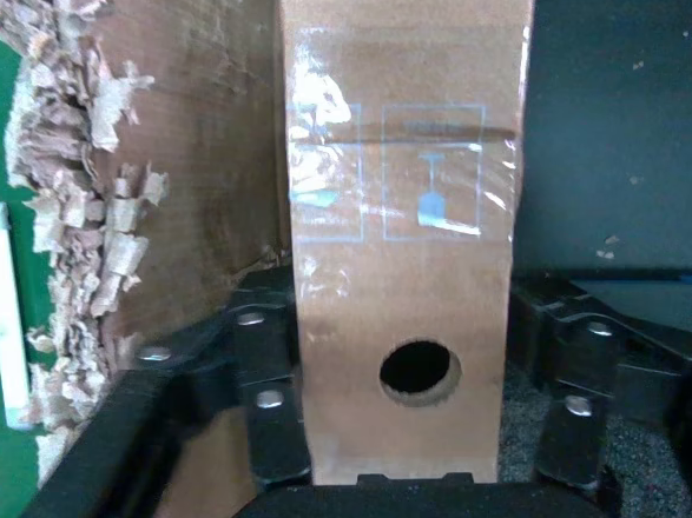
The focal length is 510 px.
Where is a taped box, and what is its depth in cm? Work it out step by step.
Location: (404, 54)
Opposite edges: (292, 234), (511, 233)
Apparent span = sqrt((511 - 292)**2 + (234 - 233)**2) = 219 px
Actual span ~ 5.2 cm
Distance from the camera = focal length * actual span / apparent span = 510 * 5.2 / 219 = 12.1 cm
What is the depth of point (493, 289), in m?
0.126
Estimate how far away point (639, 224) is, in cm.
26.8
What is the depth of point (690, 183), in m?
0.260
